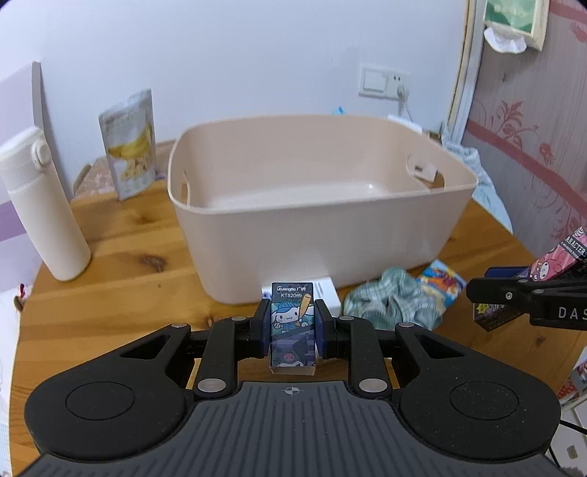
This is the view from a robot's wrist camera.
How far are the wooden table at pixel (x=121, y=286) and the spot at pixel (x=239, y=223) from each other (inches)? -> approx 7.3 inches
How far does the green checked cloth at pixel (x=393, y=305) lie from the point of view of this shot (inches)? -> I'd estimate 7.6 inches.
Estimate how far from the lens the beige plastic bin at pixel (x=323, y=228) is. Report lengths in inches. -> Estimated at 7.4 inches.
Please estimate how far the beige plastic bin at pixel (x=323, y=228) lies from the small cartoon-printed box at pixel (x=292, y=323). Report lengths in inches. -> I get 3.1 inches.
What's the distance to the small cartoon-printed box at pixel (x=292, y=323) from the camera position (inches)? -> I'd estimate 5.0 inches.
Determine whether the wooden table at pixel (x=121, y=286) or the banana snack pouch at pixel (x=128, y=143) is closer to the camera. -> The wooden table.
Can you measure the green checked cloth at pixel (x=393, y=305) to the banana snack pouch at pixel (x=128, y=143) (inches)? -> They're about 16.0 inches apart.
